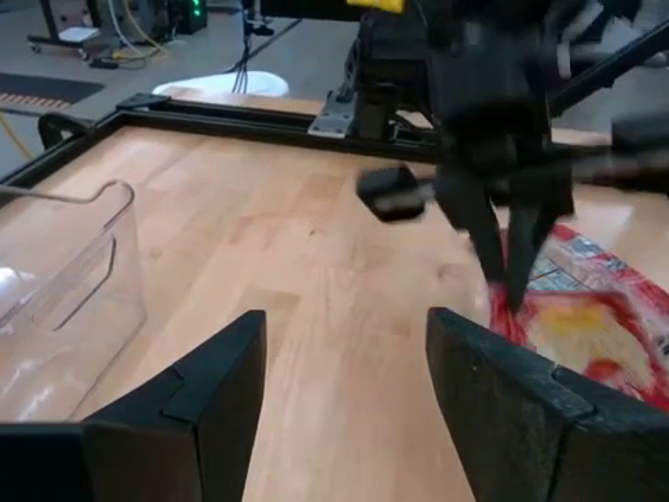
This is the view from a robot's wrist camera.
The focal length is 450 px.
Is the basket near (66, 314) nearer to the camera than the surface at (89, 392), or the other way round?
the basket near (66, 314)
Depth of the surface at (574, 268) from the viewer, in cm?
approx. 40.5 cm
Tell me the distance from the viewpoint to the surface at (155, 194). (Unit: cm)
approx. 49.7 cm
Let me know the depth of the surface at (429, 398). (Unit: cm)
approx. 30.8 cm
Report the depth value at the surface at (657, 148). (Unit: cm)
approx. 23.9 cm
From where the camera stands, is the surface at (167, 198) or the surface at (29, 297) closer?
the surface at (29, 297)
